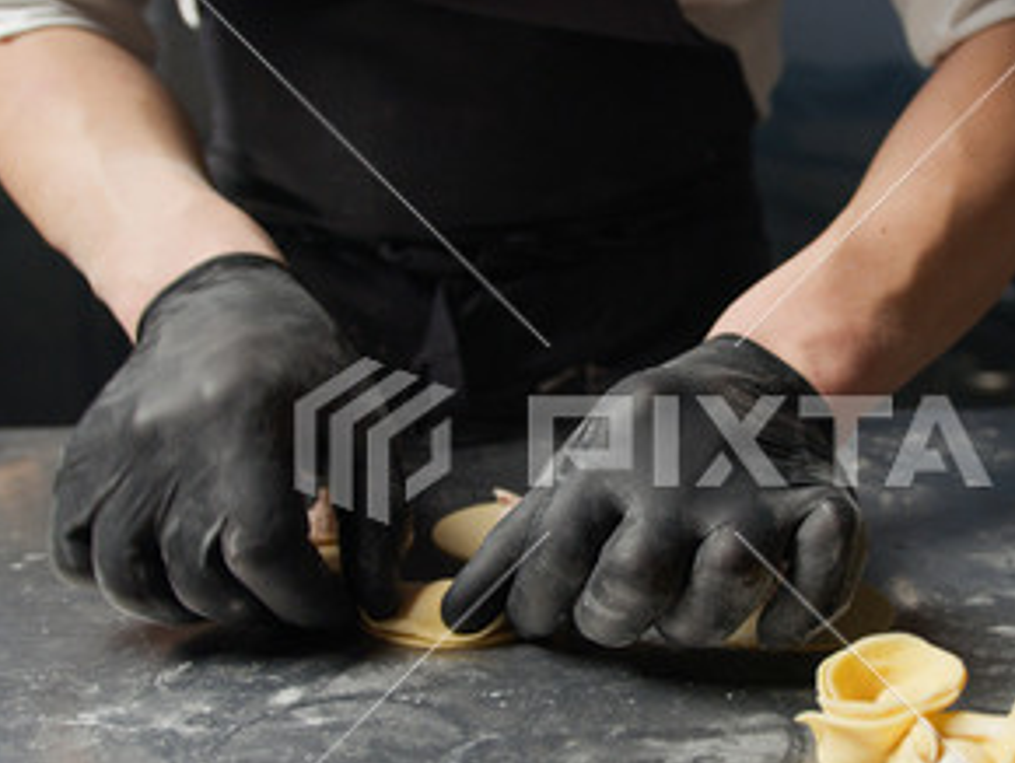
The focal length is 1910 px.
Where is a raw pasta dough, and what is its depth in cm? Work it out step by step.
Location: (876, 701)
Edges: (817, 754), (939, 649)
Size in the image = √((939 - 817)² + (754 - 649)²) = 161 px
Actual size ≈ 5.3 cm
Distance = focal length · actual size / size in the image = 1910 · 5.3 / 161 = 62.9 cm
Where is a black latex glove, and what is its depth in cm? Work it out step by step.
Location: (677, 526)
Edges: (446, 600), (831, 467)
Size in the image = √((831 - 446)² + (600 - 467)²) = 407 px
Actual size ≈ 14.1 cm
Distance = focal length · actual size / size in the image = 1910 · 14.1 / 407 = 66.2 cm
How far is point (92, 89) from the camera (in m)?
0.851
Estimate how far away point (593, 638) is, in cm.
66.7
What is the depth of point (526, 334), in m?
0.945
